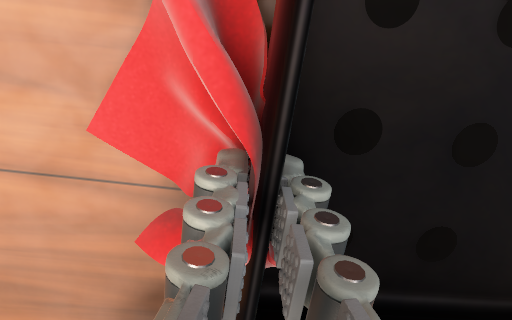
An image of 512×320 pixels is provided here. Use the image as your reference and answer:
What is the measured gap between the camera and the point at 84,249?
0.21m

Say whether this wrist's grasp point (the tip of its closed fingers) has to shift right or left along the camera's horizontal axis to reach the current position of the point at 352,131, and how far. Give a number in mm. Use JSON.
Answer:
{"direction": "right", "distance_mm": 41}

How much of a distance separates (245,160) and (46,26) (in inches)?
4.22

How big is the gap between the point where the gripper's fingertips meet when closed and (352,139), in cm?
5.2

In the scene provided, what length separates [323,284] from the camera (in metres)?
0.09

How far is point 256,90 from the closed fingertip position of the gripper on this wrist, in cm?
4.3

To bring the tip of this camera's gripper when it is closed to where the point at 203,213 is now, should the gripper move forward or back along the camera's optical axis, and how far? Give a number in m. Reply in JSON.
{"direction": "back", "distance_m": 0.041}

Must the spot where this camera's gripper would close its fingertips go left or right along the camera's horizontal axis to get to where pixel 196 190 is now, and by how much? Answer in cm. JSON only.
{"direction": "left", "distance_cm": 2.2}

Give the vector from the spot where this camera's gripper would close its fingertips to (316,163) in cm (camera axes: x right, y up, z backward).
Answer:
(2.7, 1.2, -2.6)

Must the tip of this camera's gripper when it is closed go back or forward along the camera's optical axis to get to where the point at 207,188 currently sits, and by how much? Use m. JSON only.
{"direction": "back", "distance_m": 0.020}

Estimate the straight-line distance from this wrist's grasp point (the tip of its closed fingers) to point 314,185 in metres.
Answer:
0.03

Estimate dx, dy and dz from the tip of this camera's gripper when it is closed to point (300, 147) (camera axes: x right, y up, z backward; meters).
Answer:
(0.019, 0.019, -0.022)

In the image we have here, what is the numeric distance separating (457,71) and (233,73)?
0.10 m

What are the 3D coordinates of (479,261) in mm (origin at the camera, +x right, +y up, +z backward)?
(120, -55, -207)

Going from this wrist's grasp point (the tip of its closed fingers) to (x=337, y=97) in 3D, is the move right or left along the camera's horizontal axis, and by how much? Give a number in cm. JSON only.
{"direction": "right", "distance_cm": 3.4}

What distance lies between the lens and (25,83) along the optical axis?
17.8cm

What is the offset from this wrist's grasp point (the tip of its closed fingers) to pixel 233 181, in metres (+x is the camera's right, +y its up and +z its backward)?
(-0.009, 0.006, 0.017)

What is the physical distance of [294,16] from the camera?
10.8 cm

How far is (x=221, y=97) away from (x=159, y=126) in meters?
0.07

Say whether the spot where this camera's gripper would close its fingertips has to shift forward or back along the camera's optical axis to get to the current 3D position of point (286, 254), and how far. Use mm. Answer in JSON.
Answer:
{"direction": "back", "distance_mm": 39}
